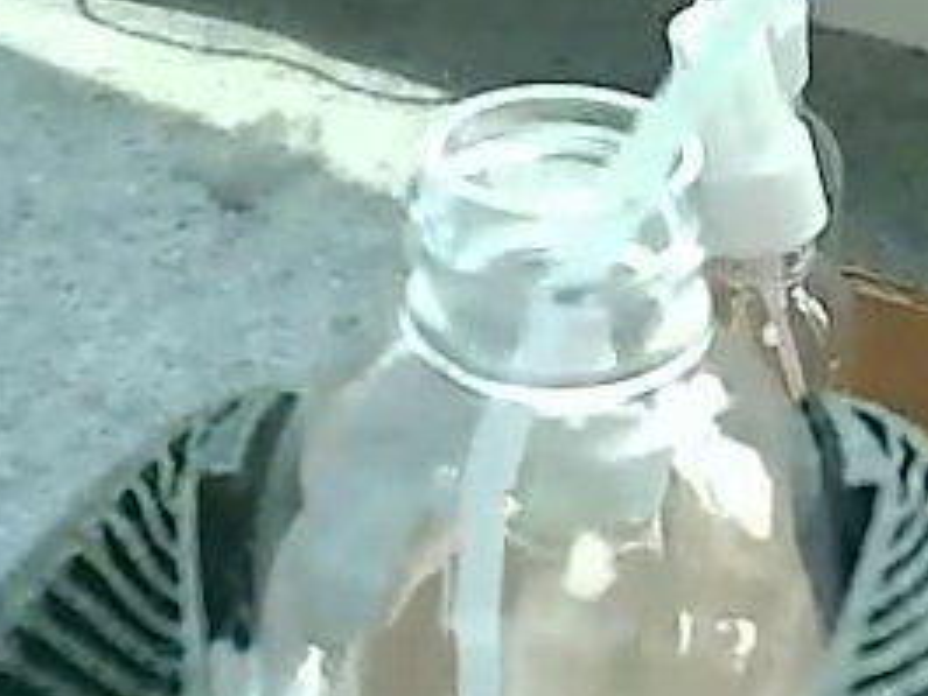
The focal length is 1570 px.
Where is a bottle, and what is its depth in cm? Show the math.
Position in the image: (548, 564)
Edge pixels: (260, 526), (831, 526)
Span in pixels = 831 - 260 = 571 px
Real span ≈ 3.9 cm
Distance from the camera = focal length · real span / span in pixels = 1570 · 3.9 / 571 = 10.7 cm
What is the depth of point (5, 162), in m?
0.465
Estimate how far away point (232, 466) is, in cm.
11.0
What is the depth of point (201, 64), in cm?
51.0
